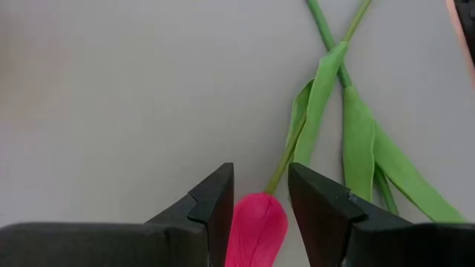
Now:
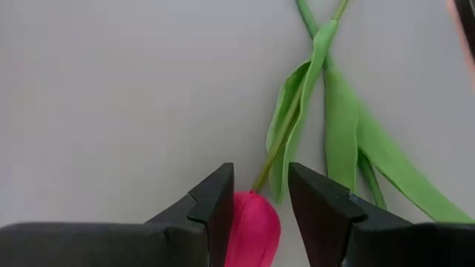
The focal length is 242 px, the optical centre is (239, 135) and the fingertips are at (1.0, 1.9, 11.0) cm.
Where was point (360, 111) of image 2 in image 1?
[376, 129]
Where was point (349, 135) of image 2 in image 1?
[365, 149]
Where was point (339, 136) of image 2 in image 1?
[357, 150]
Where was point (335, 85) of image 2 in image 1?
[352, 103]
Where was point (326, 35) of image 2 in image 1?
[334, 58]
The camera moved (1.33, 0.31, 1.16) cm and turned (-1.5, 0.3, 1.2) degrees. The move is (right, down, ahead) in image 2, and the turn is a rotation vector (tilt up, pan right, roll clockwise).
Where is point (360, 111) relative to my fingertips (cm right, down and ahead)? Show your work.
In image 1: (376, 129)
Lens distortion: small, but the parallax is too slight for a reliable depth
Depth ≈ 11.8 cm
Right of the camera = (x − centre x) × depth ÷ focal length = (360 − 239) × 11.8 ÷ 242 = 5.9 cm
Down from the camera = (y − centre y) × depth ÷ focal length = (111 − 135) × 11.8 ÷ 242 = -1.2 cm
From the fingertips = (right, down, depth) − fingertips = (5.9, -1.2, 11.8) − (1.0, 1.9, 11.0) = (4.9, -3.1, 0.8) cm
Would closing now pinch that exact spot? no
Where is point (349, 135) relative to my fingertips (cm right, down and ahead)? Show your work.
In image 1: (365, 149)
Lens distortion: small, but the parallax is too slight for a reliable depth
Depth ≈ 11.4 cm
Right of the camera = (x − centre x) × depth ÷ focal length = (349 − 239) × 11.4 ÷ 242 = 5.2 cm
Down from the camera = (y − centre y) × depth ÷ focal length = (135 − 135) × 11.4 ÷ 242 = 0.0 cm
From the fingertips = (right, down, depth) − fingertips = (5.2, 0.0, 11.4) − (1.0, 1.9, 11.0) = (4.2, -1.9, 0.4) cm
Would closing now pinch that exact spot? maybe
